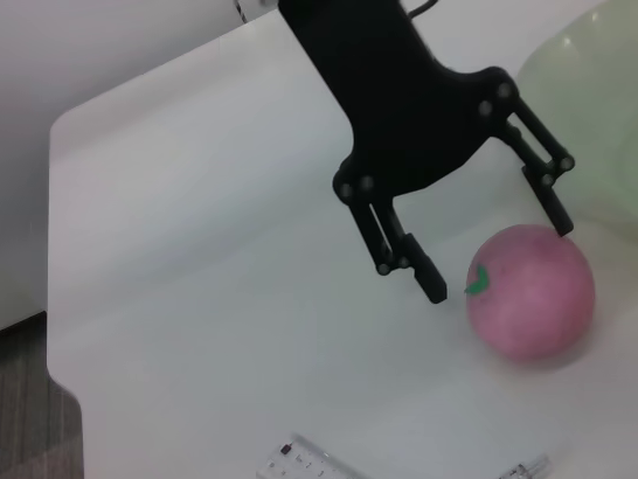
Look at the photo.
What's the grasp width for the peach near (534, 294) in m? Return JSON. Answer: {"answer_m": 0.061}
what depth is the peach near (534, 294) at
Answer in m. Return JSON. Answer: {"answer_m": 0.329}
